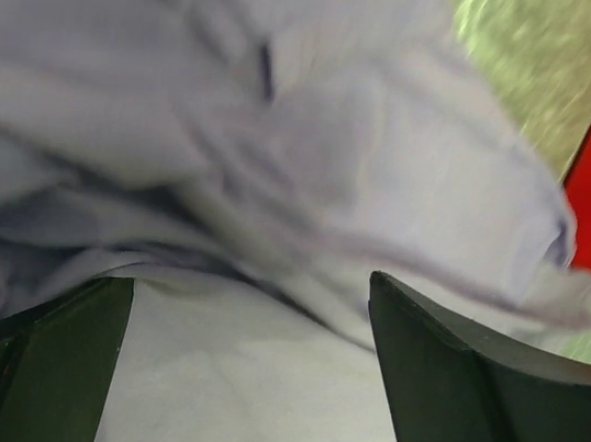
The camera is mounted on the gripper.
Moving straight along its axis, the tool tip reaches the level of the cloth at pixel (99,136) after 15 millimetres.
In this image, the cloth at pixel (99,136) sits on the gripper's left.
